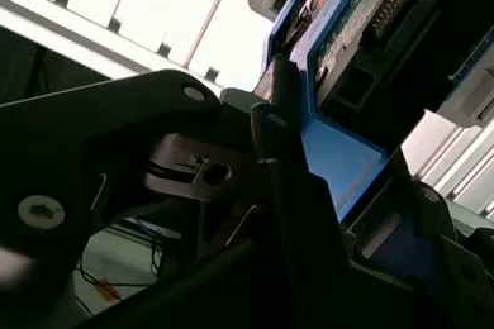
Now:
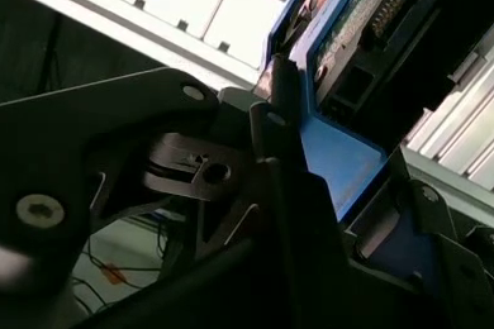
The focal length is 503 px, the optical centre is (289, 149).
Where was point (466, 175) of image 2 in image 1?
[485, 213]
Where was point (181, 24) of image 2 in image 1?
[163, 49]
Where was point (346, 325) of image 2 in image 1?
on the gripper
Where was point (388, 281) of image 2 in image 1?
on the gripper
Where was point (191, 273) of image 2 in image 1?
on the gripper
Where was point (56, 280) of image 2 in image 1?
on the gripper
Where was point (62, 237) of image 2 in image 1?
on the gripper
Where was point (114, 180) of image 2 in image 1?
on the gripper
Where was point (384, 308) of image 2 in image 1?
on the gripper
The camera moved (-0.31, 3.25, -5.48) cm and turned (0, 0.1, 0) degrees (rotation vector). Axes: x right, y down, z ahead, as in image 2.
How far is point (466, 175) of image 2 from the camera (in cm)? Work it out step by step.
In image 1: (485, 213)
Lens distortion: small
Without the rotation = (485, 213) rotated by (0, -0.1, 0) degrees = (484, 213)
Parallax in y = 213 - 175 = 38 px
Pixels from centre = 213 - 149 = 64 px
Depth = (focal length * move down - pixels from centre * move ahead) / parallax = (503 * 3.25 - 64 * (-5.48)) / 38 = (1634.75 - (-350.72)) / 38 = 1985.47 / 38 = 52.2 cm
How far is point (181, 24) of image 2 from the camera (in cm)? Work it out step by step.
In image 1: (163, 49)
Lens distortion: small
Without the rotation = (163, 49) rotated by (0, -0.1, 0) degrees = (162, 49)
Parallax in y = 49 - 24 = 25 px
Pixels from centre = 49 - 149 = -100 px
Depth = (focal length * move down - pixels from centre * move ahead) / parallax = (503 * 3.25 - (-100) * (-5.48)) / 25 = (1634.75 - 548) / 25 = 1086.75 / 25 = 43.5 cm
